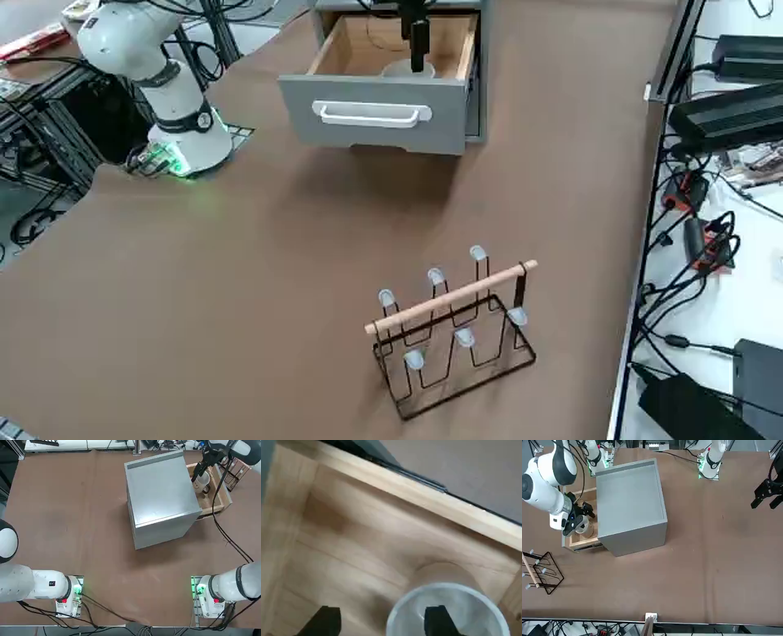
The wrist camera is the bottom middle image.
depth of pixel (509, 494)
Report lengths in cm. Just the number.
36.1

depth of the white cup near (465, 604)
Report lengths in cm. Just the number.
21.3

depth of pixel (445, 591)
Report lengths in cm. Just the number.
22.3

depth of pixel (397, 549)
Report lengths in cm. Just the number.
23.7

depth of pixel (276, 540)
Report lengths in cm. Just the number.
23.3

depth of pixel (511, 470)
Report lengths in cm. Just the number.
35.6

